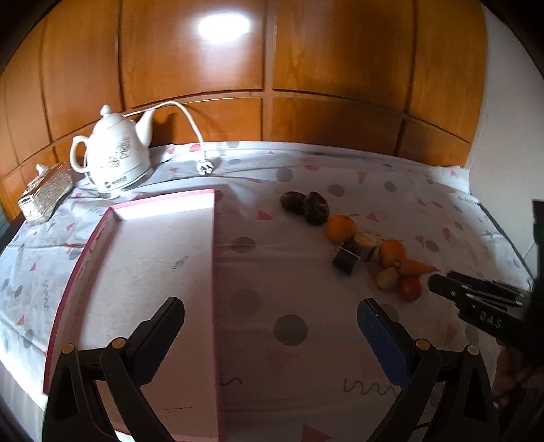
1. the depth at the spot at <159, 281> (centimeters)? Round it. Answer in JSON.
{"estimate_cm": 20}
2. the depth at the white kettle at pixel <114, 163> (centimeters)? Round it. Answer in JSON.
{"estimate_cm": 31}
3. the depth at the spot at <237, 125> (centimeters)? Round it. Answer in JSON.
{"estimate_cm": 46}
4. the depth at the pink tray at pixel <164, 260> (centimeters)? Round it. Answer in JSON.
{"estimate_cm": 23}
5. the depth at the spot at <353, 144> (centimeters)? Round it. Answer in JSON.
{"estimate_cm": 49}
